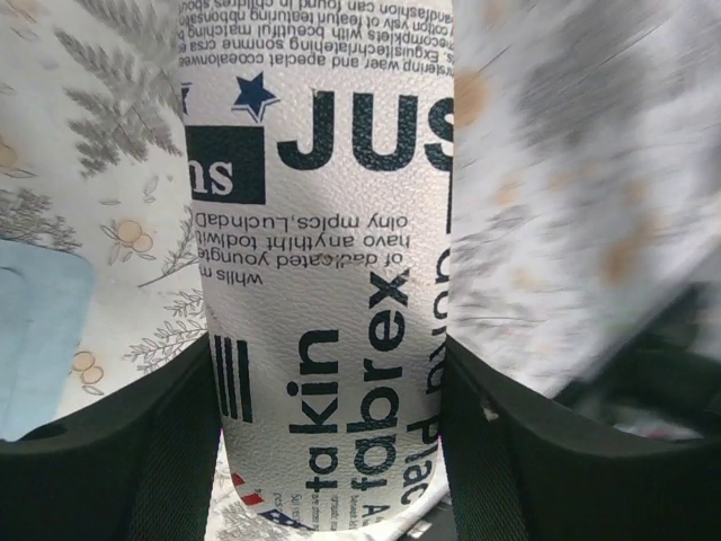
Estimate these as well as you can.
Along the camera's viewing axis, point (312, 180) is 10 centimeters out.
As the crow flies, point (197, 160) to point (240, 519) is 23 centimeters.
Of point (240, 519) and point (197, 160), the one nearer the lens is point (197, 160).
The z-distance from the camera to point (246, 58) is 9 centimeters.
